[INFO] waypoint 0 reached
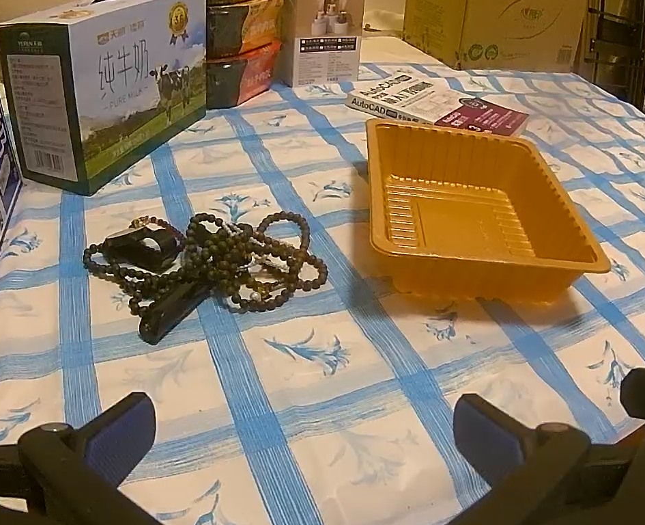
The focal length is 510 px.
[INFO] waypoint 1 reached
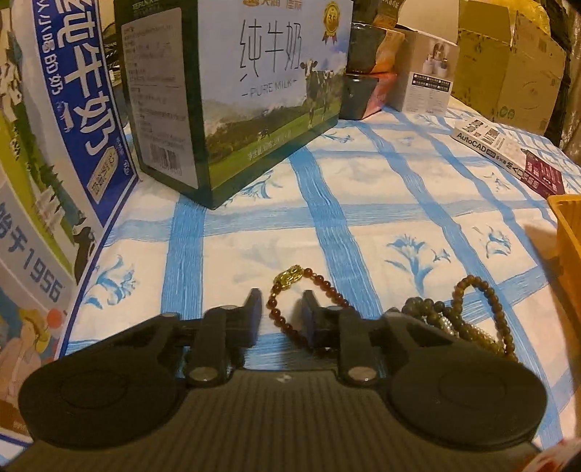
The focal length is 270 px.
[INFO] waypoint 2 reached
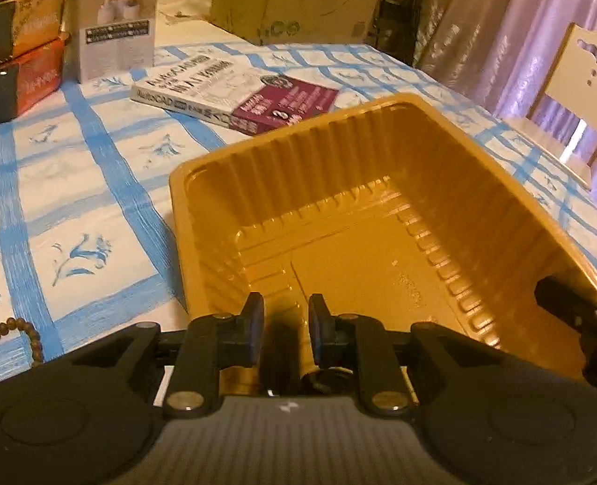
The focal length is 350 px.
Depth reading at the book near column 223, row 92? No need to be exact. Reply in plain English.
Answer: I'd say 17in.
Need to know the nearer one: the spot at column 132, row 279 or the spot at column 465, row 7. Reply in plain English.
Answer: The spot at column 132, row 279 is closer to the camera.
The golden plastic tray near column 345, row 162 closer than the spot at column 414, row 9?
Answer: yes
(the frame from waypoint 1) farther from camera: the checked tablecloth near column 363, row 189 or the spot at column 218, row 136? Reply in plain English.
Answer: It would be the checked tablecloth near column 363, row 189.
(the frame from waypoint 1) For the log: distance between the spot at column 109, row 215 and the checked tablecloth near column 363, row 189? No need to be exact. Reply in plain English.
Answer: It comes to 10in.
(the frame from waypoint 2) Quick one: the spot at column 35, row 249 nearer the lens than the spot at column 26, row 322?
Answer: no
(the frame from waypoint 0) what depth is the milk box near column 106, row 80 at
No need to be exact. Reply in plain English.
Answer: 20in or so.
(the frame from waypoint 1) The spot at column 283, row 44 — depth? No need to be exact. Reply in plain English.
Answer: I'd say 8in.
